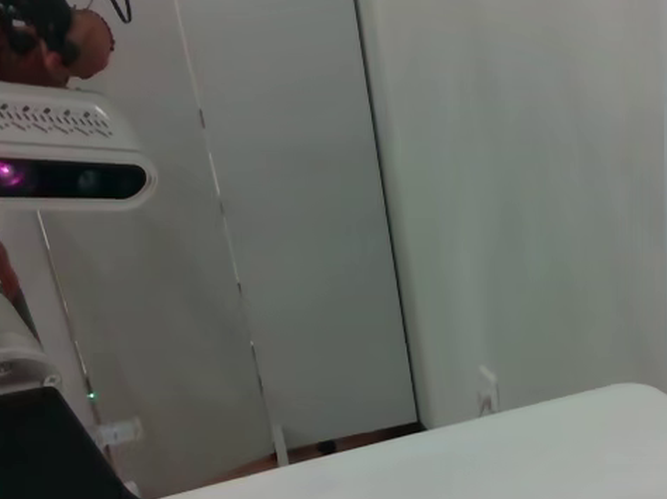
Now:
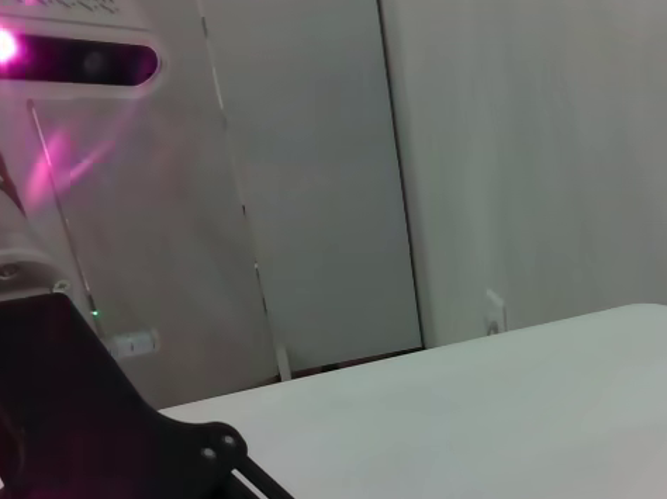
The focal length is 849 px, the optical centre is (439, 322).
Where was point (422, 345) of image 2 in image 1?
[418, 420]
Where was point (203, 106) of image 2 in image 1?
[200, 192]
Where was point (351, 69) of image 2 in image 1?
[344, 155]
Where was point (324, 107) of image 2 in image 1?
[318, 191]
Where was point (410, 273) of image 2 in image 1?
[404, 349]
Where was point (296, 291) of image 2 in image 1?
[291, 370]
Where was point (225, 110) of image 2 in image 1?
[222, 195]
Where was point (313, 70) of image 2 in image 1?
[307, 157]
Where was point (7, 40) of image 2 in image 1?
[10, 164]
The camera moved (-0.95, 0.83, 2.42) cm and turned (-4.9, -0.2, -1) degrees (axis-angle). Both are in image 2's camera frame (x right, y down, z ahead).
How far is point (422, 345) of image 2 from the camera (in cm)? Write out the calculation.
In image 1: (418, 420)
Lens distortion: small
With the camera's turn undone = (418, 420) rotated by (4.9, 0.2, 1) degrees = (420, 347)
Parallax in x = 420 - 422 = -2 px, too small to triangulate
Estimated depth ≈ 239.0 cm
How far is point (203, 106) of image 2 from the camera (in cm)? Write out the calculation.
In image 1: (200, 192)
Lens distortion: small
With the camera's turn undone = (200, 192) rotated by (4.9, 0.2, 1) degrees = (202, 112)
Parallax in y = 112 - 106 = 6 px, too small to triangulate
Estimated depth ≈ 199.1 cm
